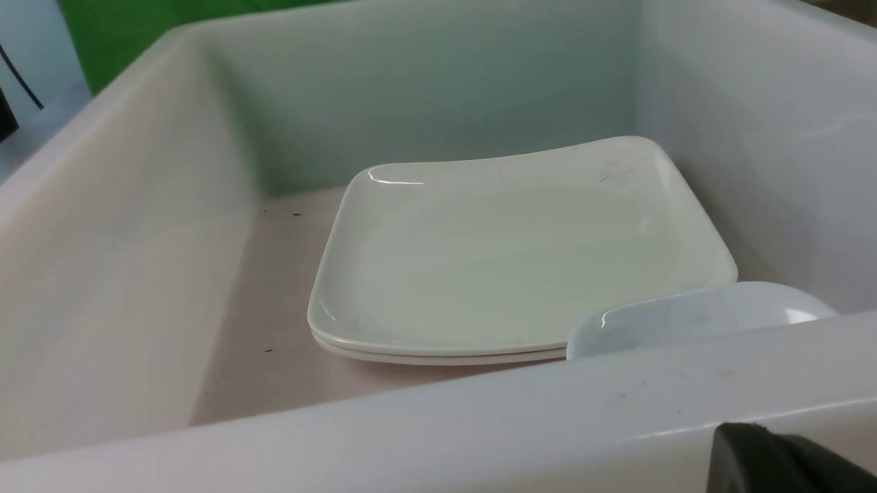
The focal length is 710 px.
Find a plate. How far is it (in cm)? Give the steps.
Location: (511, 253)
Edges: (316, 278), (718, 232)
Span in the image = sqrt((718 - 316)^2 + (278 - 232)^2) = 405 px
Actual span: about 24.5 cm
Distance = focal length * actual span / span in the image = 710 * 24.5 / 405 = 43.0 cm
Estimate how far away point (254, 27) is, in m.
0.535
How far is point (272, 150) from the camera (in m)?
0.582
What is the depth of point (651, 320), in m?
0.327
